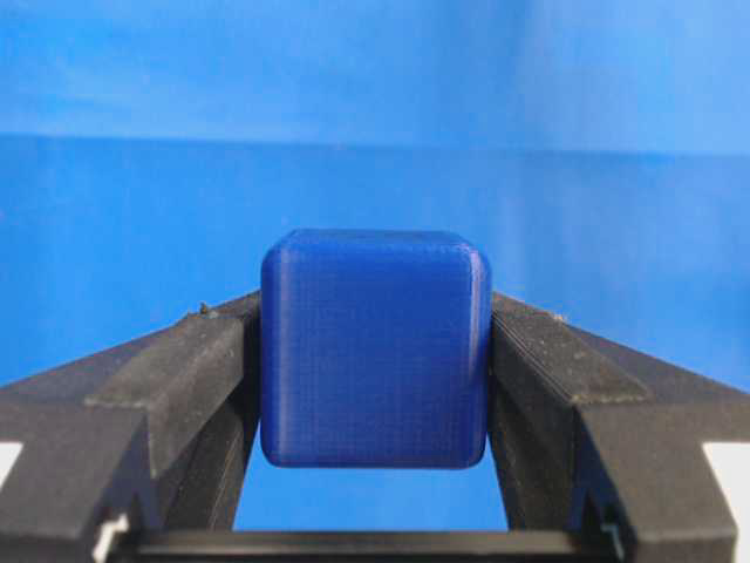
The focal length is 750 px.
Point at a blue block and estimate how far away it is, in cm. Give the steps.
Position in the image: (372, 348)
Edge pixels: (261, 348), (486, 349)
Span in pixels = √((486 − 261)² + (349 − 348)²) = 225 px
True span ≈ 4.0 cm
Distance = focal length × true span ÷ span in pixels = 750 × 4.0 ÷ 225 = 13.3 cm
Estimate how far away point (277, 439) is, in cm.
13.4
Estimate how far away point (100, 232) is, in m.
0.36
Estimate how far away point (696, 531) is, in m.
0.08
